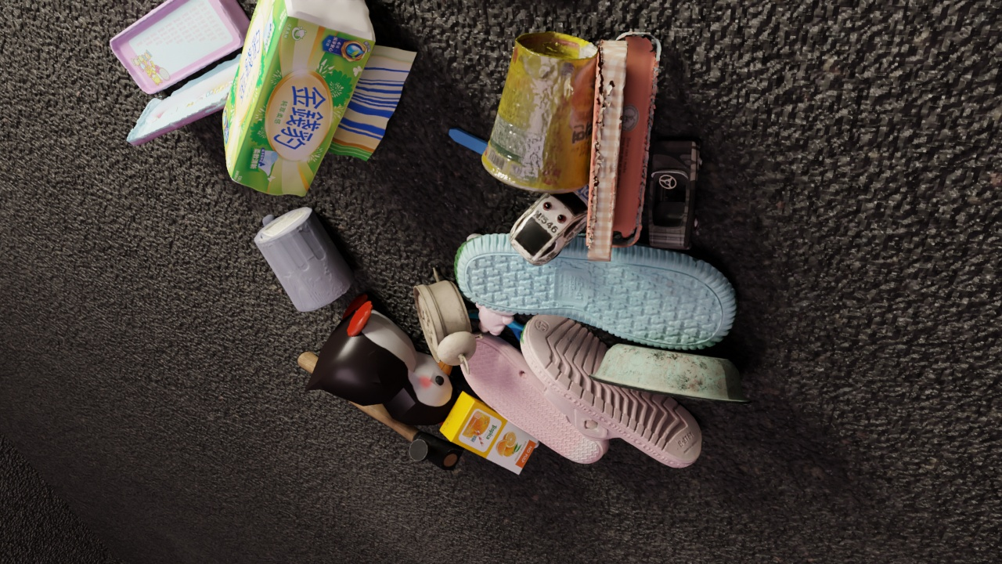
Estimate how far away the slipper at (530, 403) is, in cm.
88.2
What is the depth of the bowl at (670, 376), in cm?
71.1
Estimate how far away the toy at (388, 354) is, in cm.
93.3
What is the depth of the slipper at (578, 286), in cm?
70.3
